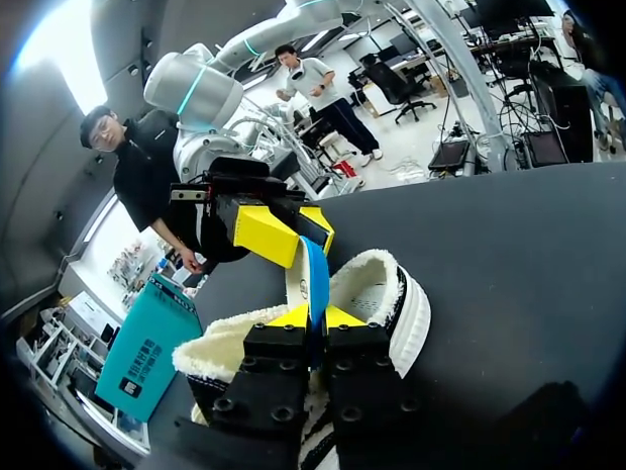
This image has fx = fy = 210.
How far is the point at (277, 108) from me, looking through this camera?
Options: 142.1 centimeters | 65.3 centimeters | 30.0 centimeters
142.1 centimeters
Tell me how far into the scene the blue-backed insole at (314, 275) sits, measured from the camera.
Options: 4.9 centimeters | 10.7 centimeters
10.7 centimeters
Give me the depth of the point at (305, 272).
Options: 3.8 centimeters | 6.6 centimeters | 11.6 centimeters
11.6 centimeters
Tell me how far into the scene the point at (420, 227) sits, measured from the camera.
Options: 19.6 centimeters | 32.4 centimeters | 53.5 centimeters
19.6 centimeters
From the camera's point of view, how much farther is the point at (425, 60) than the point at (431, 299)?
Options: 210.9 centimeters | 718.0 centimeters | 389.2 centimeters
210.9 centimeters
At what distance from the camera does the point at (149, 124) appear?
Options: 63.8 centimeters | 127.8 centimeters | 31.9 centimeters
63.8 centimeters
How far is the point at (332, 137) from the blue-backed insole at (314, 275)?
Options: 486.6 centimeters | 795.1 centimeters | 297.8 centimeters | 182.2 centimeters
297.8 centimeters
